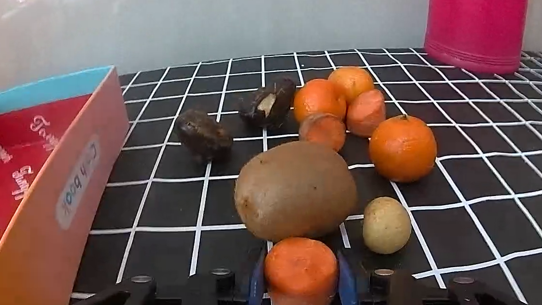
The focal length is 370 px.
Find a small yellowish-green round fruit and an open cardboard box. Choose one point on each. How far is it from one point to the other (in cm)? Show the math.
Small yellowish-green round fruit: at (386, 225), depth ≈ 16.5 cm
Open cardboard box: at (30, 203), depth ≈ 12.4 cm
Difference across the image ≈ 15.6 cm
Depth difference = 16.5 - 12.4 = 4.1 cm
Distance = √(difference across the image² + depth difference²) = √(15.6² + 4.1²) = 16.1 cm
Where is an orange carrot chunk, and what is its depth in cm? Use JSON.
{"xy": [301, 277], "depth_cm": 13.1}
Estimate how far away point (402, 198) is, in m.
0.210
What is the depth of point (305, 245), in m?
0.141
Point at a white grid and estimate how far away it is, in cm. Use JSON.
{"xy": [521, 198], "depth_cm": 20.5}
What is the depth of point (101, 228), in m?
0.190
